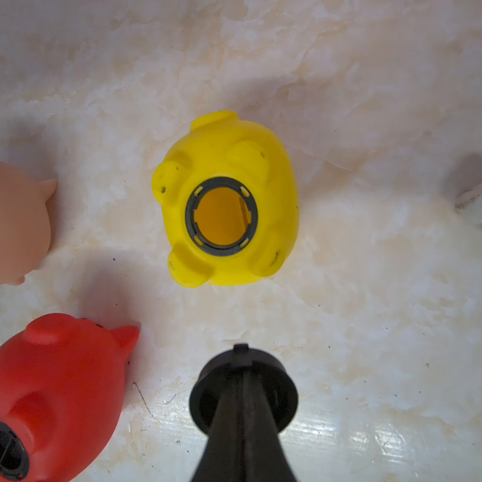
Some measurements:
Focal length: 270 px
1. On the horizontal interval spanning the centers of the red plastic pig located at (55,376) and the yellow plastic pig located at (276,197), which end, left or right, is the red plastic pig located at (55,376) at?
left
2. If I drag the red plastic pig located at (55,376) straight away from the yellow plastic pig located at (276,197), which way does it move in the image, left or right?
left
